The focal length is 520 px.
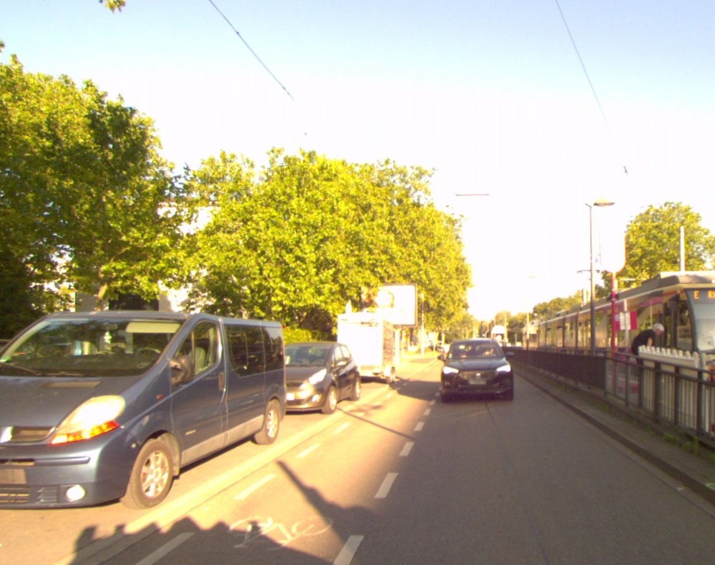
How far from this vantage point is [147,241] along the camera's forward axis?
48.4ft

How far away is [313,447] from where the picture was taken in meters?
8.73

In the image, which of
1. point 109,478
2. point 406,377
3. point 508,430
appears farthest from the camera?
point 406,377

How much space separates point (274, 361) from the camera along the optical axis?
8.37 metres

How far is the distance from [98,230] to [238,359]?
355 inches

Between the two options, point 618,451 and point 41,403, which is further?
point 618,451

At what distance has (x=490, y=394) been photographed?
496 inches

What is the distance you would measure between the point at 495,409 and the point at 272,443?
5958mm

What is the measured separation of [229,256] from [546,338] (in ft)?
68.0

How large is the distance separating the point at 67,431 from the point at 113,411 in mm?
355

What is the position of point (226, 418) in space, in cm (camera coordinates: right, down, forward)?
(-159, 172, 671)

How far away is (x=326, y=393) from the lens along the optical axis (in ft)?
36.0

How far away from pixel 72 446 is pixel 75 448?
10 cm

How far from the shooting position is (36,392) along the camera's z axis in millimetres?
5252

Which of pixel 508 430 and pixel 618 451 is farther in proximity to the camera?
pixel 508 430

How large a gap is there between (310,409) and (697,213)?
57.8 meters

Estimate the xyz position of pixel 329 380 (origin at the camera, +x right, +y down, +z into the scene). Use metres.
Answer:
(-0.52, 2.17, 11.43)

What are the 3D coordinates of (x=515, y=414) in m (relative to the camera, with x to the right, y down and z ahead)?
(3.57, 2.95, 10.94)

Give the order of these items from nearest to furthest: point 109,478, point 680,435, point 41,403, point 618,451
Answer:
point 109,478
point 41,403
point 680,435
point 618,451

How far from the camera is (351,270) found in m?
32.3

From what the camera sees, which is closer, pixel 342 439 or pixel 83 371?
pixel 83 371

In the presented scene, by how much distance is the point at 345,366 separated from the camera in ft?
39.9

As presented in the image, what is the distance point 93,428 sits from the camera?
15.0 feet
